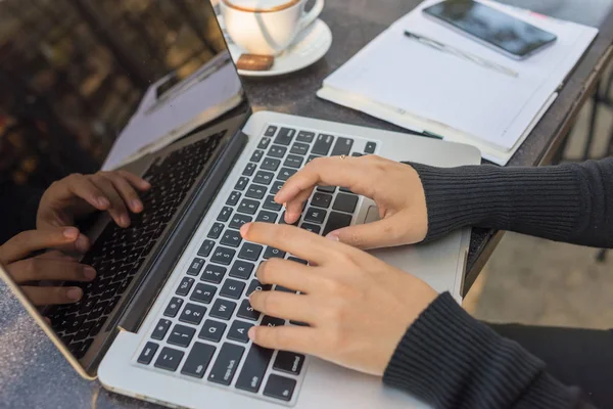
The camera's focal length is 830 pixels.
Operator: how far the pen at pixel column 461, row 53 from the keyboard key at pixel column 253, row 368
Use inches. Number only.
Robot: 17.6
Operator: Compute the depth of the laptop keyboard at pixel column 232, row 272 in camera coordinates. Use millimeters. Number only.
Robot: 711
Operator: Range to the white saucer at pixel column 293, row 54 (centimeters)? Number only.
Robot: 94.4
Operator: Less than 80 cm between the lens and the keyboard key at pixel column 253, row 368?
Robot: yes
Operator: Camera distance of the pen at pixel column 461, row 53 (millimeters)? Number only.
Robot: 908
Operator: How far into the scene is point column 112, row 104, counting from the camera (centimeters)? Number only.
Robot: 69.8
